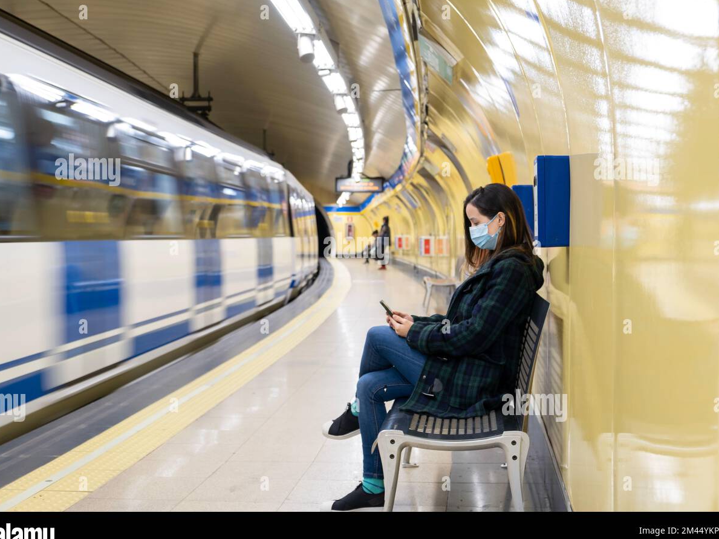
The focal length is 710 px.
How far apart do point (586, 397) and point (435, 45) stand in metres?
4.61

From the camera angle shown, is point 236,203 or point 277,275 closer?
point 236,203

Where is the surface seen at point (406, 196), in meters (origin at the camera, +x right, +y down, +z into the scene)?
(1.80, -2.78, 27.26)

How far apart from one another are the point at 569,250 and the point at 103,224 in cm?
363

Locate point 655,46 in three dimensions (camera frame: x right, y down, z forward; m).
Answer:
(0.70, -0.53, 1.70)

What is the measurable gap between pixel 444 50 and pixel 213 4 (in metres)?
5.43

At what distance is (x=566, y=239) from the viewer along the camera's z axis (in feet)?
11.0

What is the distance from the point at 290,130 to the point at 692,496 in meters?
22.3

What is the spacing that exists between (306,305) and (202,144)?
20.1 ft

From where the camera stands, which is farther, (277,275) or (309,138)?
(309,138)

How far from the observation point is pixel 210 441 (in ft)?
15.1

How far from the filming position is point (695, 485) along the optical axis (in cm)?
151

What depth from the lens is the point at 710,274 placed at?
140 cm

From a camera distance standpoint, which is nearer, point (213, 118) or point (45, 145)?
point (45, 145)

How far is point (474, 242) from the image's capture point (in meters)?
3.51

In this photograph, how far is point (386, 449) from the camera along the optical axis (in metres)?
2.98

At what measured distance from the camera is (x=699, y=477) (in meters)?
1.49

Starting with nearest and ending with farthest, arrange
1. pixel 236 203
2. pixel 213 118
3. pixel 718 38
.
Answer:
pixel 718 38
pixel 236 203
pixel 213 118

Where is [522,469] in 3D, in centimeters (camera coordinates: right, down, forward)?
(67, 82, 291)

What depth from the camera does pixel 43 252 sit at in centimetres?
458

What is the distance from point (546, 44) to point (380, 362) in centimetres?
179

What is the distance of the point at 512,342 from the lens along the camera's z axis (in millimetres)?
3279

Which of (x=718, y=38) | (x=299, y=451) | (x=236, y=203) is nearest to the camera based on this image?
(x=718, y=38)
